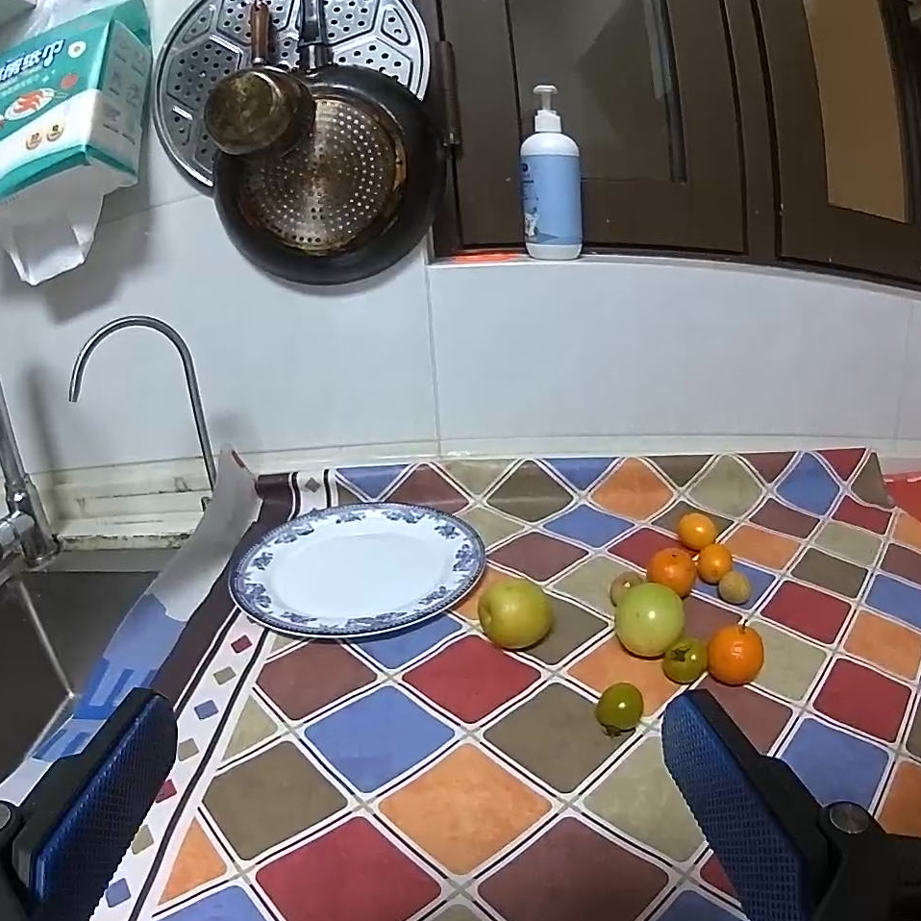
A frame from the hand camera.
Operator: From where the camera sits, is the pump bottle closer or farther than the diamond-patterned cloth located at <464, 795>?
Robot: Farther
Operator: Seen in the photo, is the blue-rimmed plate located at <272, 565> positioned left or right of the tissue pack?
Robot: Right
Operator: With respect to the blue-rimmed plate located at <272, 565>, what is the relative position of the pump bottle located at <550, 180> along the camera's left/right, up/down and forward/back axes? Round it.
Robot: Right: 0.26 m; up: 0.37 m; back: 0.02 m
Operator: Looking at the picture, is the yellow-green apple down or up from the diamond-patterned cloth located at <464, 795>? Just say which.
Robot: Up
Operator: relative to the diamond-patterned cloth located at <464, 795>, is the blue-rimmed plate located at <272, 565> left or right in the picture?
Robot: Left
